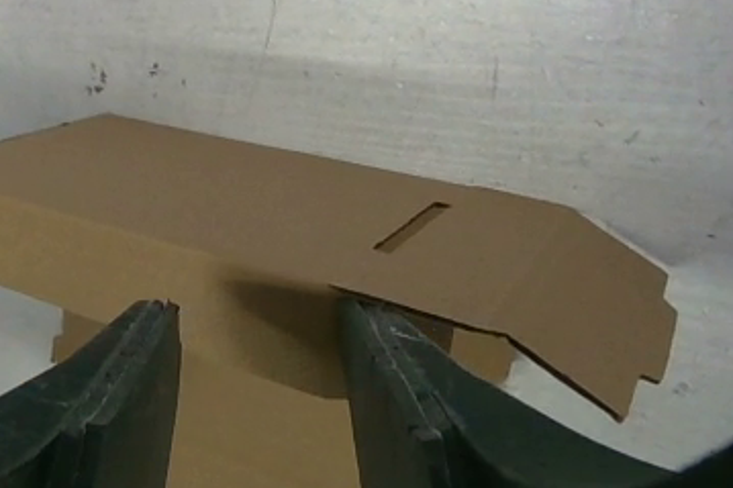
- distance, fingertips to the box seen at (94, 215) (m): 0.05
